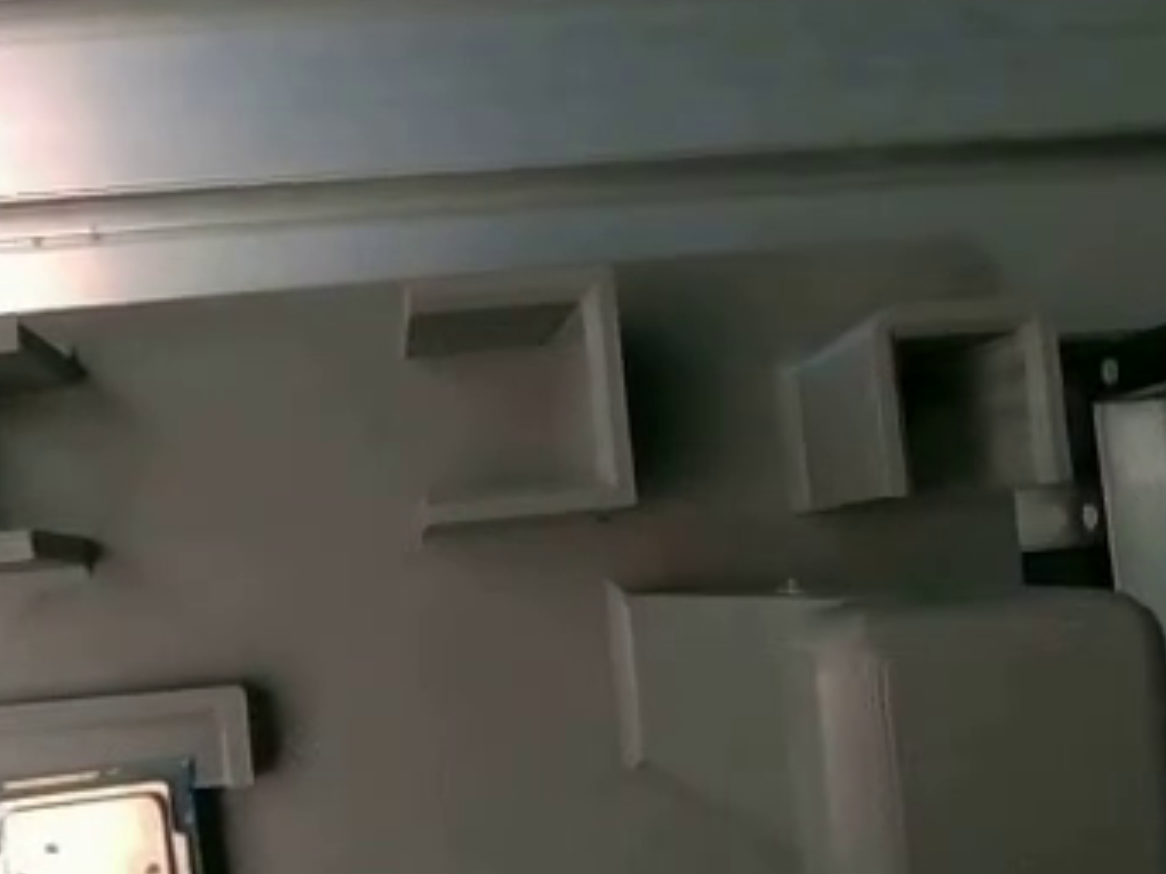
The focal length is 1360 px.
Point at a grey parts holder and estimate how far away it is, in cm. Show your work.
Position in the image: (937, 395)
Edge pixels: (786, 416), (1062, 386)
Span in pixels = sqrt((1062 - 786)^2 + (416 - 386)^2) = 278 px
True span: about 4.8 cm
Distance from the camera = focal length * true span / span in pixels = 1360 * 4.8 / 278 = 23.5 cm
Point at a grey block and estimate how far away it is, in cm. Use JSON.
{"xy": [519, 351], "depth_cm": 24.8}
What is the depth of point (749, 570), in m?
0.249
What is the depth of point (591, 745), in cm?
24.7
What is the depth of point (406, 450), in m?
0.248
